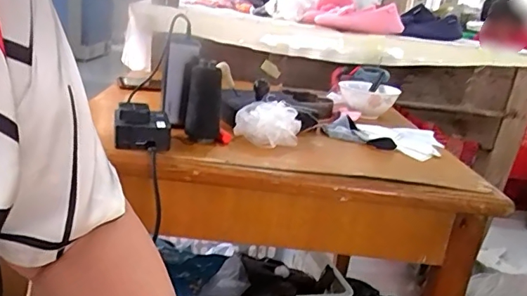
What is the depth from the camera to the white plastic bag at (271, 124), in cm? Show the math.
Edges: (235, 124), (301, 124)
Actual size across the line of sight ≈ 9.9 cm
Size in the image = 301 − 235 = 66 px
Focal length ≈ 490 px
Depth = focal length × actual size ÷ size in the image = 490 × 9.9 ÷ 66 = 73.5 cm
